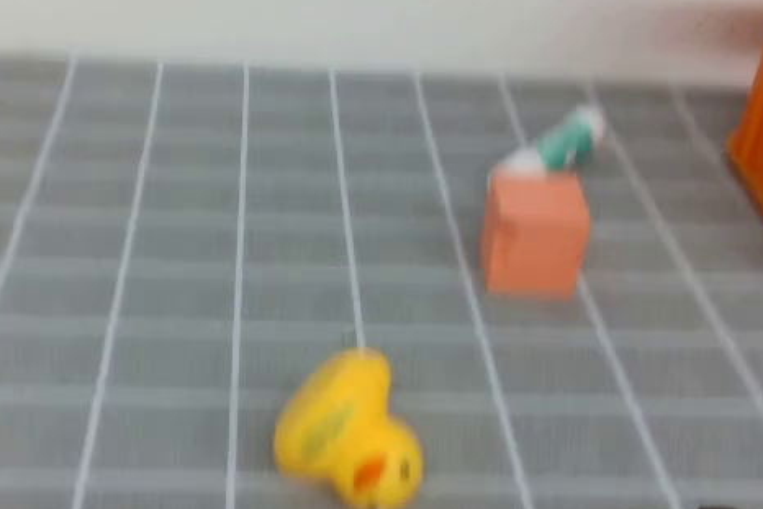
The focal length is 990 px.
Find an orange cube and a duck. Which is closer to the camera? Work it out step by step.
Orange cube: pixel (534, 233), depth ≈ 40.0 cm
Duck: pixel (349, 431), depth ≈ 30.7 cm
Comparison: 30.7 < 40.0
Answer: duck
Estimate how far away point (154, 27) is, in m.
0.577
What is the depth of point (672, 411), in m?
0.367
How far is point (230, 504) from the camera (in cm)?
32.4
